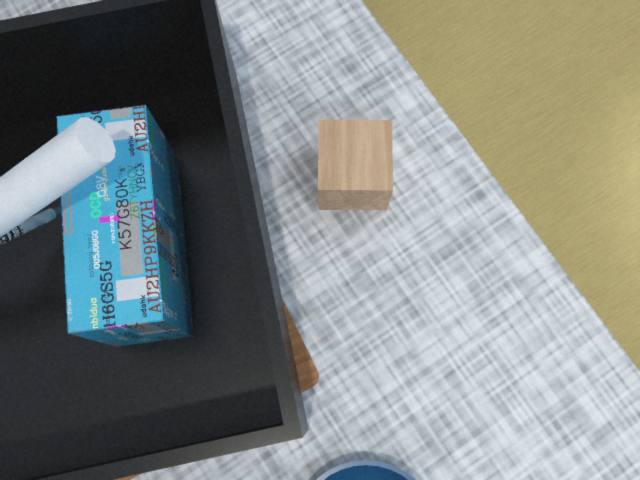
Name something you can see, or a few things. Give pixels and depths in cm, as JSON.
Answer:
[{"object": "block", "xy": [355, 164], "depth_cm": 46.0}]

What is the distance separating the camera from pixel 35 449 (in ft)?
1.53

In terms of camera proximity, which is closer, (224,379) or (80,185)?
(80,185)

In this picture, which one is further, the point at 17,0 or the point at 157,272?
the point at 17,0

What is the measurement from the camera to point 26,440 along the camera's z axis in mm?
467

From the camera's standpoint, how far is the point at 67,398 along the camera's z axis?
18.61 inches

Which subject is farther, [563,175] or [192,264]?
[563,175]

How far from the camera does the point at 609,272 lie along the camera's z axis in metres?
1.20

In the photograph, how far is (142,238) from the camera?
401mm

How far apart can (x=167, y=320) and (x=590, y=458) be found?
0.938 ft

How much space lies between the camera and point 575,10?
4.283 feet

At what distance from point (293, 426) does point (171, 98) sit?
27.4 cm

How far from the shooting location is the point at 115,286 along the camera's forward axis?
0.40 meters

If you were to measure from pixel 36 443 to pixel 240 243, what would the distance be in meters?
0.19

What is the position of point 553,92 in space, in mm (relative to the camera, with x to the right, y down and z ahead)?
(415, -262, 1270)

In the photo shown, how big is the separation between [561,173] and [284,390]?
39.32 inches

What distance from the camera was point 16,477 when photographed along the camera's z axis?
1.515 ft

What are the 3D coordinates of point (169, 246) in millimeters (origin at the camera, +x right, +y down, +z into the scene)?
(-92, 4, 436)
